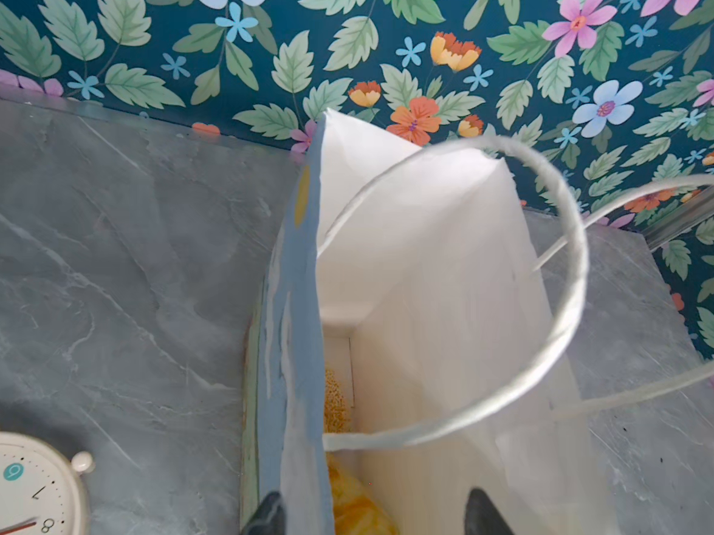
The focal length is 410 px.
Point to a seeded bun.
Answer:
[336, 399]

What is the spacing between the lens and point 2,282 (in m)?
0.358

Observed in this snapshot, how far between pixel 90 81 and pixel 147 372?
1.036ft

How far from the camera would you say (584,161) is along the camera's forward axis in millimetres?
633

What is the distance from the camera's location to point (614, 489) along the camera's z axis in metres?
0.477

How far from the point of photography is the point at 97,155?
1.460 feet

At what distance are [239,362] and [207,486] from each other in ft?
0.333

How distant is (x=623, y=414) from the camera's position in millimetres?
540

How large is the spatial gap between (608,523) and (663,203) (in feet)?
2.582

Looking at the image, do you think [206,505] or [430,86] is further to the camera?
[430,86]

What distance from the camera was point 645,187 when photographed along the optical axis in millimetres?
498

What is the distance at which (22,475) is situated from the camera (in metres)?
0.281

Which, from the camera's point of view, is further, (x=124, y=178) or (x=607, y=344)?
(x=607, y=344)

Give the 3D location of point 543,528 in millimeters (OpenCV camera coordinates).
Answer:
(84, 110, 175)

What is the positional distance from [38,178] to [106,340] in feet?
0.566

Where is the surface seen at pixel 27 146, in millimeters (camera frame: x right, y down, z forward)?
(-323, -111, 424)

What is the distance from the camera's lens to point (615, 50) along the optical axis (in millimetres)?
484

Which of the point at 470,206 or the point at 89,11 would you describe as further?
the point at 89,11
